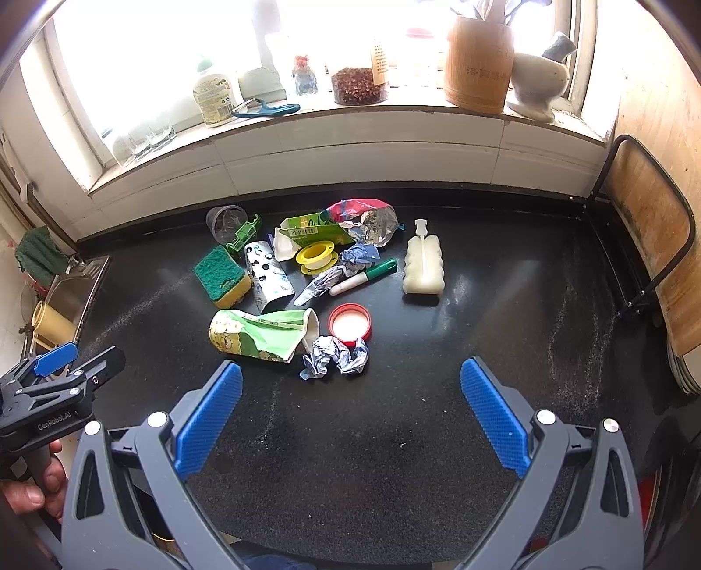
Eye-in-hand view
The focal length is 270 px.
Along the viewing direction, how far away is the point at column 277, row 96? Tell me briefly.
Close to 34.9 cm.
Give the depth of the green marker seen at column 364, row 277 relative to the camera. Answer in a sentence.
It's about 35.3 cm away.
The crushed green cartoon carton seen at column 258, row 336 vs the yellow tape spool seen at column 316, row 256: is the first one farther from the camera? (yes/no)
no
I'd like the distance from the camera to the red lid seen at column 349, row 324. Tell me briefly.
Roughly 32.5 cm.
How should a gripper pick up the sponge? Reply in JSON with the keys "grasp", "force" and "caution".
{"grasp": "close the jaws on two opposite sides of the sponge", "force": "light to moderate, since it is soft and will compress", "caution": "avoid knocking the items lying close beside it"}
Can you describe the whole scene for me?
A dark countertop below a bright window holds a loose cluster of small items, including crumpled packaging and foil, and most of the counter around them is clear. Jars, bottles and a wooden utensil holder stand on the windowsill, with part of a sink at the left. Gripper jaws with blue pads reach in from the bottom, and a hand is visible at the lower left.
